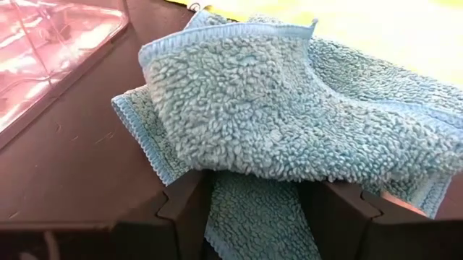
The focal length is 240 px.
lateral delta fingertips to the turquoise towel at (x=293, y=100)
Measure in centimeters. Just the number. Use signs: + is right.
+1.5
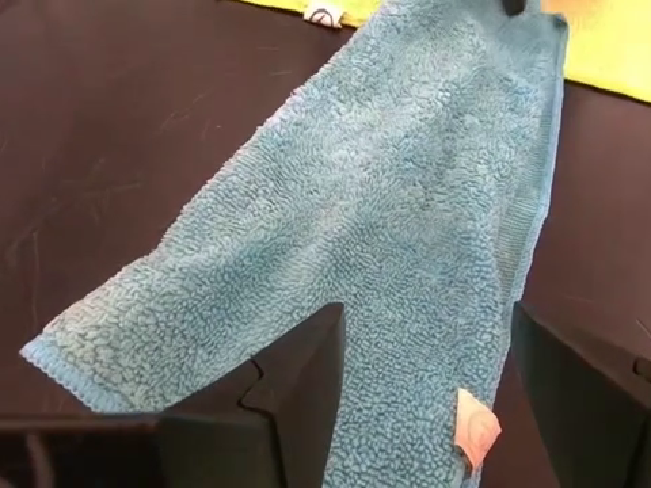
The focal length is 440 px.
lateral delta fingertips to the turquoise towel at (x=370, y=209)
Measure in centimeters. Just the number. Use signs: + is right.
-1.9
